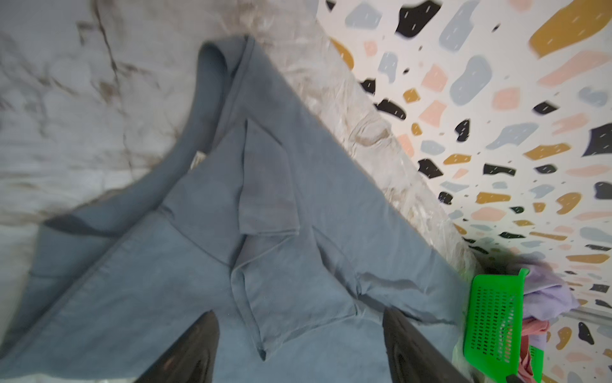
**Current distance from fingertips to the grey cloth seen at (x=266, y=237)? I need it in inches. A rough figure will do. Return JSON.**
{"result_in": 5}

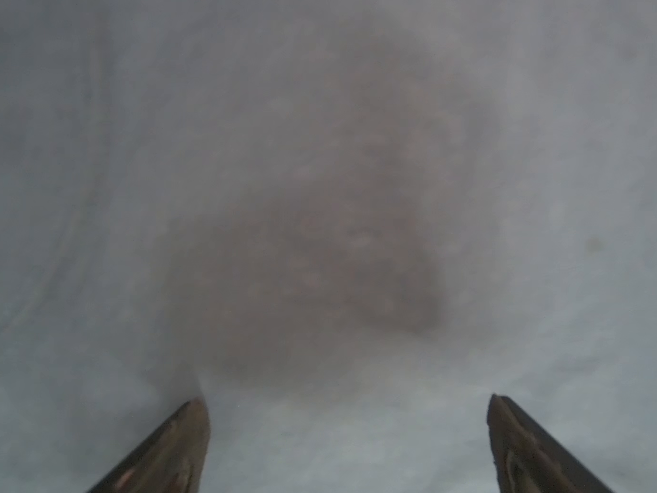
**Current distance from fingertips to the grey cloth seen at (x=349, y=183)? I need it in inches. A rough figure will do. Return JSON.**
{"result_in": 3}

